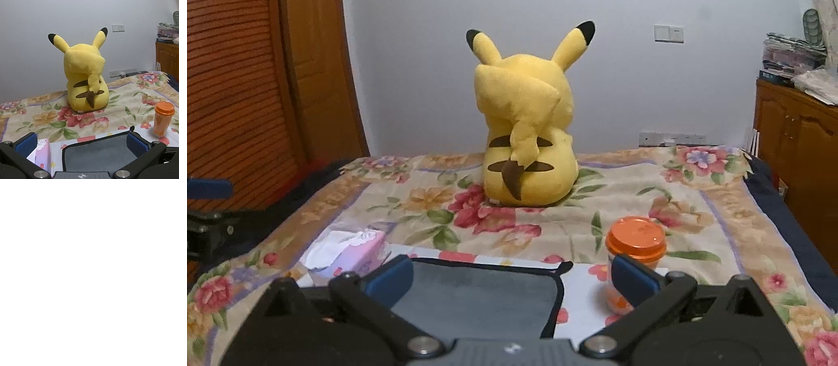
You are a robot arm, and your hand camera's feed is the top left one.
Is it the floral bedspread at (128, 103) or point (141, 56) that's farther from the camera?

point (141, 56)

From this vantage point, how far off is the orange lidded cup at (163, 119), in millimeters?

431 mm

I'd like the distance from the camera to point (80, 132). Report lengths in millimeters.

588 mm

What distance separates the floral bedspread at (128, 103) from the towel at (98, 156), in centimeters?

41.4 cm

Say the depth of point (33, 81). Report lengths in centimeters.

157.7 cm

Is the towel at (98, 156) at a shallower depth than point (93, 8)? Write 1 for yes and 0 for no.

1

